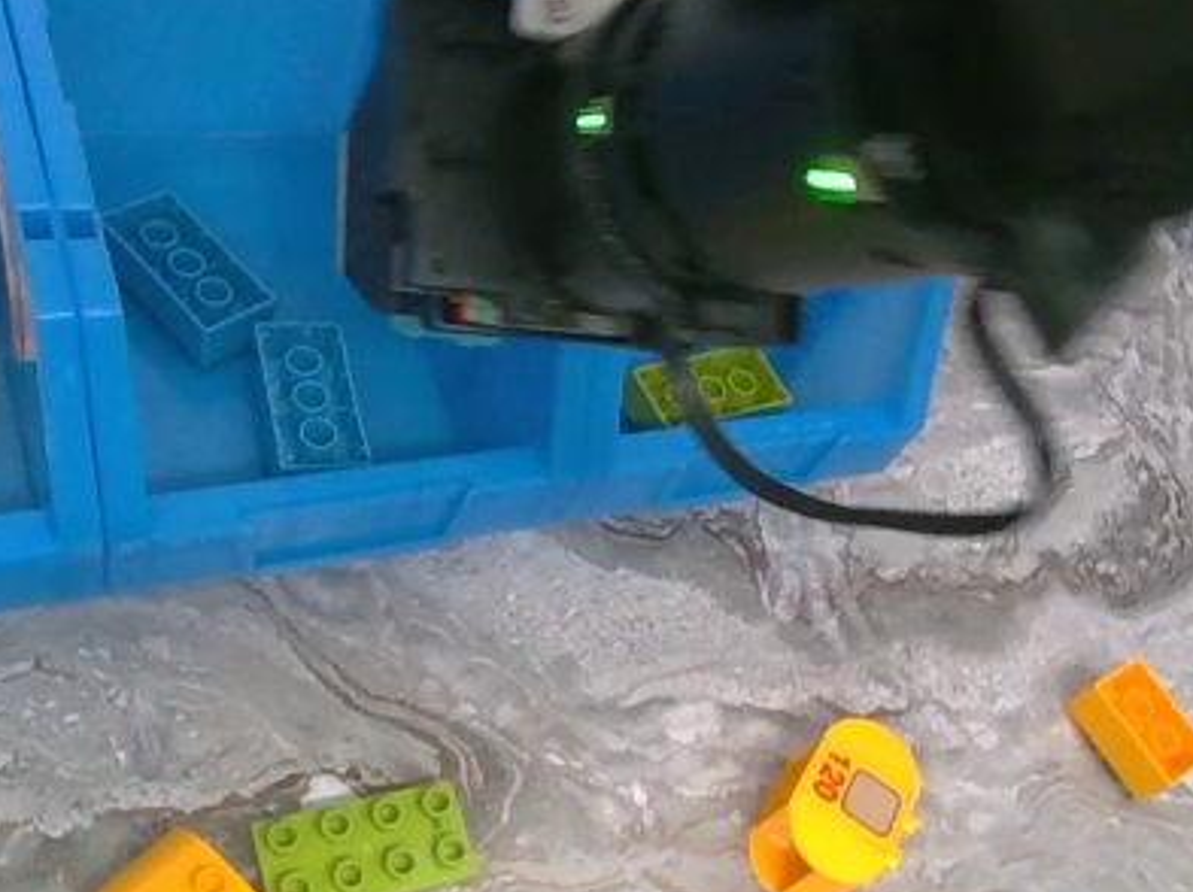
Question: For a person standing where the camera is and facing the same way, which hand, left or right, is farther from the blue brick near 183,277?
Answer: Right

Question: Someone sees this photo reflected in a mirror. Which half, right or left, should they look at to find the blue brick near 183,277?
Answer: Right

